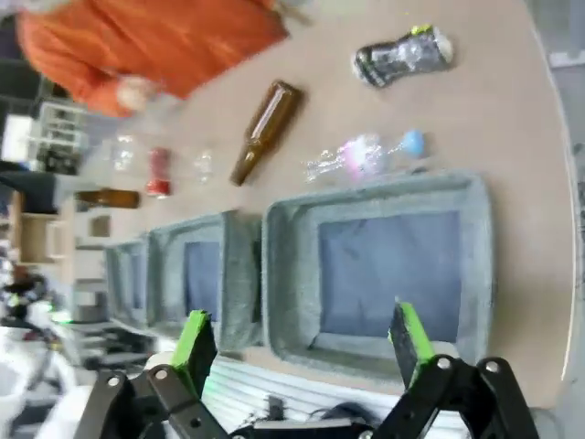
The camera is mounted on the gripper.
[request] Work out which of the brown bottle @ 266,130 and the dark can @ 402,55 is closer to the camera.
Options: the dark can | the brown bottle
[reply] the dark can
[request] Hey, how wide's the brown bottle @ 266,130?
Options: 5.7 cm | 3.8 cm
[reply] 5.7 cm
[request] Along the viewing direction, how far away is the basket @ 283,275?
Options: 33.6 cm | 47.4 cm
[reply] 47.4 cm
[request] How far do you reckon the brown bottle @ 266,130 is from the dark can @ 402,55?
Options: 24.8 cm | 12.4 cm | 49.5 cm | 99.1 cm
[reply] 24.8 cm
